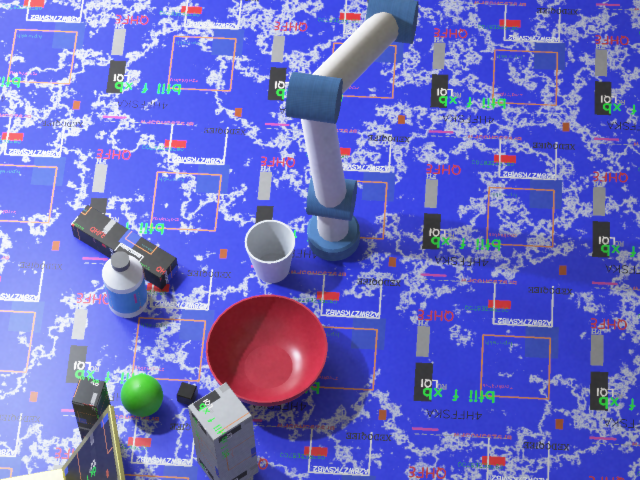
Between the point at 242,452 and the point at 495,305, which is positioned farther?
the point at 495,305

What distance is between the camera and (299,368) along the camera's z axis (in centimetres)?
373.5

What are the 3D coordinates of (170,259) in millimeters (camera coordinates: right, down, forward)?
(-241, 31, 3803)

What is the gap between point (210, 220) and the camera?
12.743ft

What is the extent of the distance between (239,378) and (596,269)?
605mm

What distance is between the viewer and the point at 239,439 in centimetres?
351.8

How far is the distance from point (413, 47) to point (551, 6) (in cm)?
25.3

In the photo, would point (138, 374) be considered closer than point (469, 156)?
Yes

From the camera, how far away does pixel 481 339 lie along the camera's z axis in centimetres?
376.0

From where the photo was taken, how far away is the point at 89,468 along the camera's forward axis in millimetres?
3550

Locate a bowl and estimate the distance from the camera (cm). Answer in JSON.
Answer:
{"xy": [267, 349], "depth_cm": 375.6}

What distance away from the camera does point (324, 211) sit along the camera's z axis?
3725mm

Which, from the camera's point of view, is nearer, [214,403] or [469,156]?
[214,403]

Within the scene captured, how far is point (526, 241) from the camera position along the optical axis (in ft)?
12.624

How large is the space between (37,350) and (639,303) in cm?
96.6

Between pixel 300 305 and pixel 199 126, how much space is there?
425mm

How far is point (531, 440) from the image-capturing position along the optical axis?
144.42 inches

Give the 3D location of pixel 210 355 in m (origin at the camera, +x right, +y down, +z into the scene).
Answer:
(-0.172, 0.181, 3.701)
